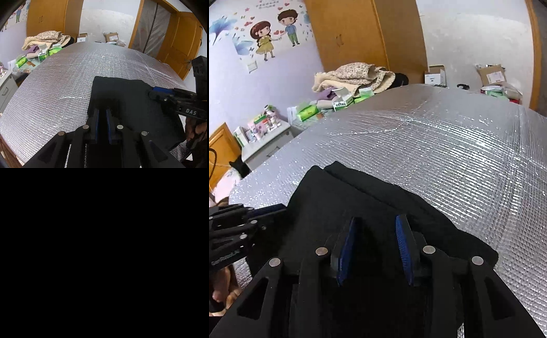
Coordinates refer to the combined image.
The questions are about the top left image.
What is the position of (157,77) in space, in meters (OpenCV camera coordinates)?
(0.248, -0.058, 0.293)

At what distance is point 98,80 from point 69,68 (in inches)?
4.46

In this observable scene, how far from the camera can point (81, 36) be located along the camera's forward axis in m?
1.147

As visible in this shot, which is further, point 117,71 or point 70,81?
point 117,71

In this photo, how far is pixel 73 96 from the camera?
0.164 m

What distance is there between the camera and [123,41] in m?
1.201

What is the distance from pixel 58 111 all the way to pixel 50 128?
0.037 meters

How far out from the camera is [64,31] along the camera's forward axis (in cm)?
71.0

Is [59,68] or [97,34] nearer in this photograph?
[59,68]

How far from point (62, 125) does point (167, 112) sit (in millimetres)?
237

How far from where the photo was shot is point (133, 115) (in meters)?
0.132

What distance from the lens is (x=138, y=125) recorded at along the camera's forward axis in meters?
0.120

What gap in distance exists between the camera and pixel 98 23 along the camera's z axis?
1.010m

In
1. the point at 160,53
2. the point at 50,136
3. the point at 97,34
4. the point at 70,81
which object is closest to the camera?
the point at 50,136

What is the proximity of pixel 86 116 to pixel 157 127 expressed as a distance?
0.146 metres

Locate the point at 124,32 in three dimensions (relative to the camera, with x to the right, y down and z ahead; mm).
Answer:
(386, -1030, 1072)

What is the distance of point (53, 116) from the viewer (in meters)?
0.124
